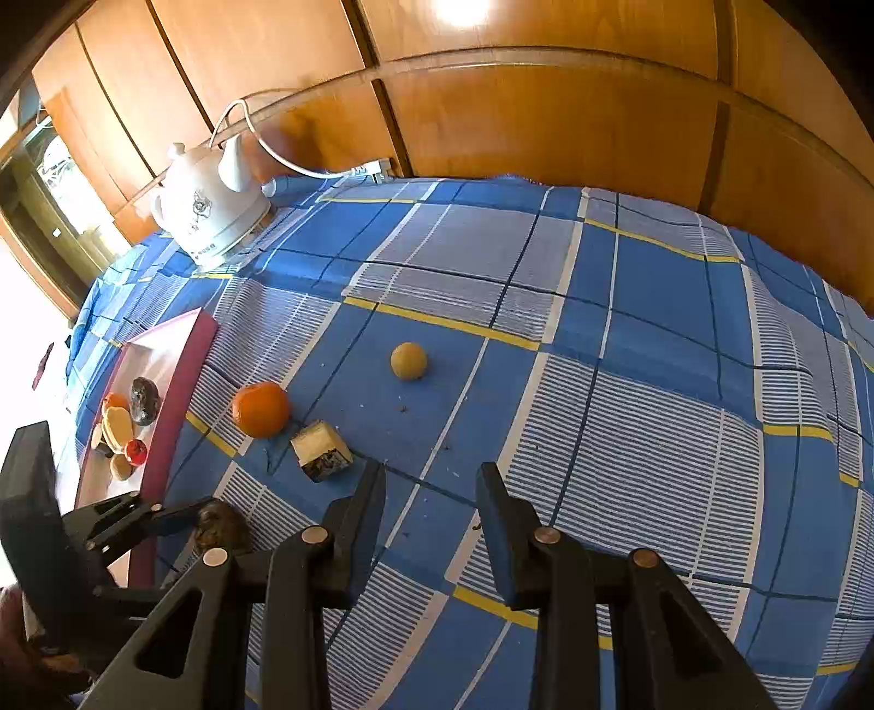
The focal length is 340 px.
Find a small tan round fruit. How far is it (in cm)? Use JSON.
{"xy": [408, 358], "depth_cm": 21.3}
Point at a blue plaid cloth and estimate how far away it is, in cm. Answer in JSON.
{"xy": [656, 378], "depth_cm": 18.0}
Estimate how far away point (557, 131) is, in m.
0.269
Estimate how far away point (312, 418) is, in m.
0.224
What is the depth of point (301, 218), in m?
0.388
